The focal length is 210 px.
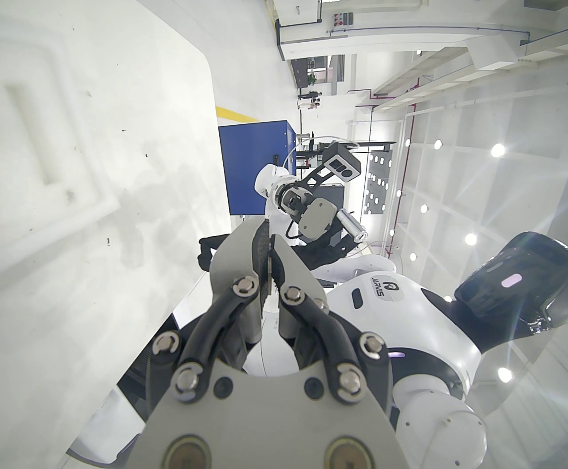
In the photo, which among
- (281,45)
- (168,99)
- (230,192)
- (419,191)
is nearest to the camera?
(168,99)

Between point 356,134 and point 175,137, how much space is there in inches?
310.97

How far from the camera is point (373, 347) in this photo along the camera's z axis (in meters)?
0.07

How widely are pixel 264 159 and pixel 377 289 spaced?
0.70 metres

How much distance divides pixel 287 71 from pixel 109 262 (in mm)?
7211

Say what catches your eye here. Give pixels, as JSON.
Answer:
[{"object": "key", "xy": [270, 278]}]

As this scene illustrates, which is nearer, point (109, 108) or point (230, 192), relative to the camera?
point (109, 108)

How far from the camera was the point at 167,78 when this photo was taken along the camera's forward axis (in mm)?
438

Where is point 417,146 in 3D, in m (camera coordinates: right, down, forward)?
(4.128, -2.566, 5.814)

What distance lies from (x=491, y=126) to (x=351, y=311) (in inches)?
220.31

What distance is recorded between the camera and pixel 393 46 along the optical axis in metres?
4.23

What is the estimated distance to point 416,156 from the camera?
585.5 centimetres

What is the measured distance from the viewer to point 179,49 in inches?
18.59

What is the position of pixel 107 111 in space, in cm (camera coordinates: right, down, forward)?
(-24.8, -19.1, 30.3)

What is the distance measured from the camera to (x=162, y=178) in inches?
17.09

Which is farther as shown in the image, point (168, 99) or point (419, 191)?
point (419, 191)

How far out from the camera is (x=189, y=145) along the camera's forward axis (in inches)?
21.14

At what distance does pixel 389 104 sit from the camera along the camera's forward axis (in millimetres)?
6170
